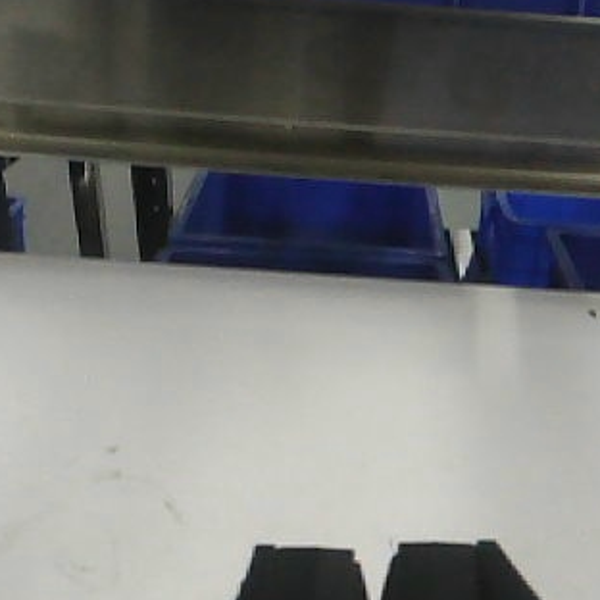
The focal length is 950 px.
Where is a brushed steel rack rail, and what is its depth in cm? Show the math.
Pixel: (395, 74)
Edges: (406, 181), (420, 9)
Span in pixels = √((420 − 406)² + (181 − 9)²) = 173 px
Actual span ≈ 9.5 cm
Depth = focal length × actual span / span in pixels = 950 × 9.5 / 173 = 52.2 cm
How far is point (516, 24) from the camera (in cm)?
49.4
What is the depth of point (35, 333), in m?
0.530
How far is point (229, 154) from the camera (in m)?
0.542
